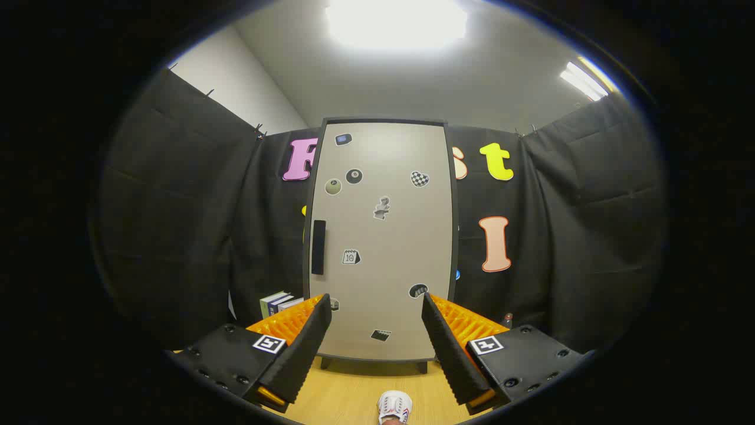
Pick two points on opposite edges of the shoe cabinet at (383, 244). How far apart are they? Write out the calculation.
Actual span ≈ 37.3 cm
Edge pixels: (306, 241), (456, 247)
Apparent span = √((456 - 306)² + (247 - 241)²) = 150 px
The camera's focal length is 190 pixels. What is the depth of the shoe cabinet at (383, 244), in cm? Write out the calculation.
Depth = focal length × actual span / apparent span = 190 × 37.3 / 150 = 47.2 cm
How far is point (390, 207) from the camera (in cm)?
46.8
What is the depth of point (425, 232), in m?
0.457
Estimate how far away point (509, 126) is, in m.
1.901
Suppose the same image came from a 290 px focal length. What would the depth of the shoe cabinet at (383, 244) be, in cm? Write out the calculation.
Depth = focal length × actual span / apparent span = 290 × 37.3 / 150 = 72.1 cm
